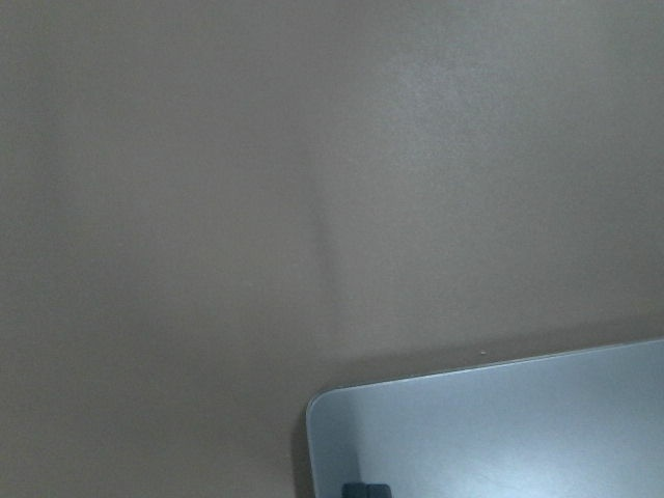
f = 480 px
Q1. i need the depth for point (x=310, y=344)
Reply in plain English.
A1. 0.186 m, roughly.

Q2. Distance from point (x=33, y=197) to point (x=310, y=344)? Reply in plain English.
A2. I'd say 0.121 m.

Q3. depth from camera for point (x=76, y=121)
Reply in plain English.
A3. The camera is 0.192 m from point (x=76, y=121).

Q4. What's the depth of point (x=33, y=197) in this frame? Reply in plain English.
A4. Estimated at 0.185 m.

Q5. How far apart, point to point, are point (x=431, y=404) and point (x=76, y=121)? Reply in plain English.
A5. Estimated: 0.177 m.

Q6. What's the camera depth reading for point (x=431, y=404)? Reply in plain English.
A6. 0.180 m.

Q7. Point (x=548, y=449) — depth? Reply in plain English.
A7. I'd estimate 0.180 m.

Q8. Guess how far point (x=52, y=185) is from the lens. Reply in plain English.
A8. It's about 0.187 m away.

